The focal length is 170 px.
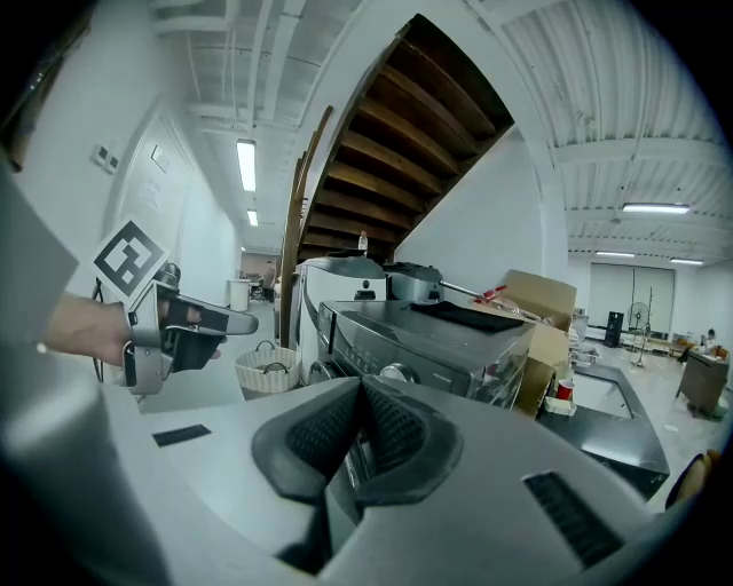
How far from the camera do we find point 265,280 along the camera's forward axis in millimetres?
3764

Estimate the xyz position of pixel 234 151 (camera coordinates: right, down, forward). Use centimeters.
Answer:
(-175.5, -186.7, 161.2)

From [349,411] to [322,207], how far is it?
1729 mm

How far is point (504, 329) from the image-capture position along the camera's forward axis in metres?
0.38

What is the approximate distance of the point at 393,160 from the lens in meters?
1.24

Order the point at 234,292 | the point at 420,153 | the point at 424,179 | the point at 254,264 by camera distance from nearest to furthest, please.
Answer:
the point at 420,153, the point at 424,179, the point at 234,292, the point at 254,264

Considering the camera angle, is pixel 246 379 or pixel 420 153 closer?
pixel 246 379

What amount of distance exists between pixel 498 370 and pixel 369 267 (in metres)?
0.91

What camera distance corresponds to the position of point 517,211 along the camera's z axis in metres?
1.08

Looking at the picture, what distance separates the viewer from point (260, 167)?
2.02m

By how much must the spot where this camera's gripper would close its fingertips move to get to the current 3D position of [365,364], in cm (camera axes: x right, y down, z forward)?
(0.9, 9.7, 22.6)

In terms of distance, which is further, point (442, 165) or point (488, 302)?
point (442, 165)

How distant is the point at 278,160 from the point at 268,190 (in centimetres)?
92.7

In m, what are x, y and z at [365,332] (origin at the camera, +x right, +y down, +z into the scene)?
(0.002, 0.087, 0.348)

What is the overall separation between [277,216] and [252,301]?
7.223 feet

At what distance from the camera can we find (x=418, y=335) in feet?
1.04

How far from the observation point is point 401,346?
26.7cm

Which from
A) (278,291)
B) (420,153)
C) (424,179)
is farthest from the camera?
(278,291)

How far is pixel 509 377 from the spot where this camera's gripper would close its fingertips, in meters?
0.39

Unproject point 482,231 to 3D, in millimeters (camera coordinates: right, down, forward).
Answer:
(1067, -531, 1349)

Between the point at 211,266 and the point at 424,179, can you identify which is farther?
the point at 211,266

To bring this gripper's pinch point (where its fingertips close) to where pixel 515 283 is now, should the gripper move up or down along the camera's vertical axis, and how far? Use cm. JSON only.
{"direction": "up", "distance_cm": 10.8}

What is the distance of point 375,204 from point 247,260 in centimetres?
349.5

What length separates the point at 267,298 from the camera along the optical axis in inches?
159.70

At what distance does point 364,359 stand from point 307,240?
1.73 metres

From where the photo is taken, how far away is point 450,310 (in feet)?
2.00

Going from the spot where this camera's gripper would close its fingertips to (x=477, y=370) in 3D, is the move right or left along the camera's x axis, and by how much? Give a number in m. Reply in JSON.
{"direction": "right", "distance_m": 0.145}
